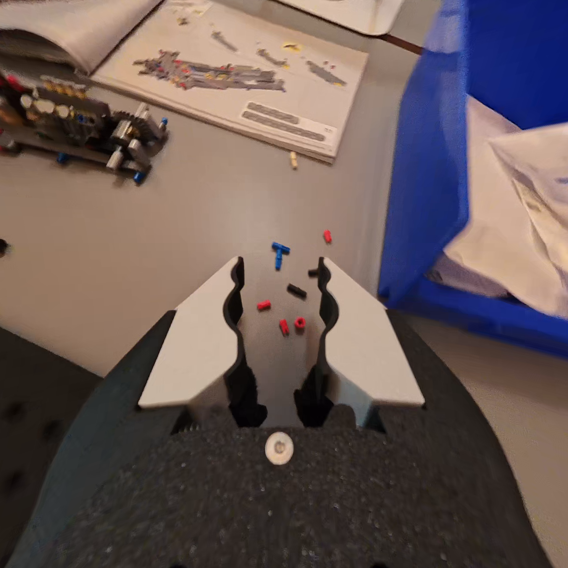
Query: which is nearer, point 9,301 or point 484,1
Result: point 9,301
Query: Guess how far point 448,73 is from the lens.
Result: 0.154 m
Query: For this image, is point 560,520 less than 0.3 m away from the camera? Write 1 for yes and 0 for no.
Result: 1
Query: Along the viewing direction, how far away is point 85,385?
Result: 0.140 m
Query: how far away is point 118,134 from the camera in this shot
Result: 0.192 m
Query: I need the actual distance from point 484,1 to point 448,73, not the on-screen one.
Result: 0.150 m
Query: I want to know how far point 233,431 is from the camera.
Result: 0.052 m
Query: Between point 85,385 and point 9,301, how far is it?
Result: 0.087 m
